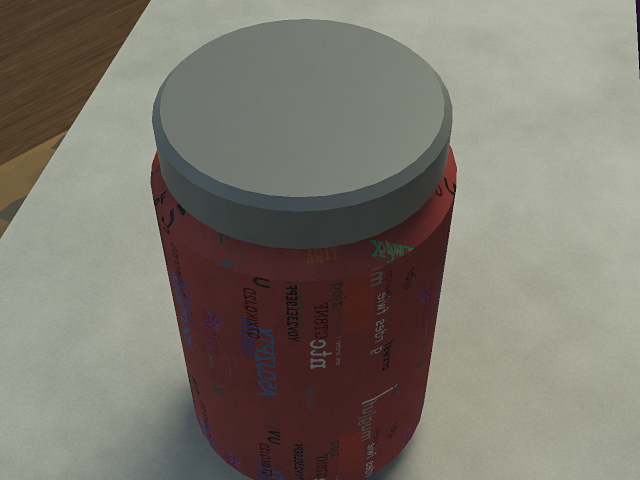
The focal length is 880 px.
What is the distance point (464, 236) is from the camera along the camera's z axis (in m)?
0.33

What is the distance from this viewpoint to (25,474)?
0.866 feet

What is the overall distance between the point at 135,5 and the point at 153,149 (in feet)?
7.06

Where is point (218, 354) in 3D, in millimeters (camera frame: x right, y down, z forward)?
(-25, 28, 216)

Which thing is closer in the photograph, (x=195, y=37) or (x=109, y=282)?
(x=109, y=282)

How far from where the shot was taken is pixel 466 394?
0.927ft

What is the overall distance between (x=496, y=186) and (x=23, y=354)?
0.611 feet

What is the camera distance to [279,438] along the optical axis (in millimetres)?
233

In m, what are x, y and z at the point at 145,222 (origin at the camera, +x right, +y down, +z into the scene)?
(-0.066, -0.007, 0.335)

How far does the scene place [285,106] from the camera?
19.4 cm

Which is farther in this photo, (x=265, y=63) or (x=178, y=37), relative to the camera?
(x=178, y=37)

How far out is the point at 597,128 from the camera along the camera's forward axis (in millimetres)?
372

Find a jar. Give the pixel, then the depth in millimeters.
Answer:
(305,241), 181 millimeters

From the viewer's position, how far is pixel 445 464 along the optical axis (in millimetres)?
266

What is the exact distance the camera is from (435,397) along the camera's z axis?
282 millimetres

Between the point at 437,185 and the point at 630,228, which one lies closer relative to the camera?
the point at 437,185

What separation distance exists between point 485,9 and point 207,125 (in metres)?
0.28

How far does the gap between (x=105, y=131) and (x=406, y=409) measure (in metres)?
0.19
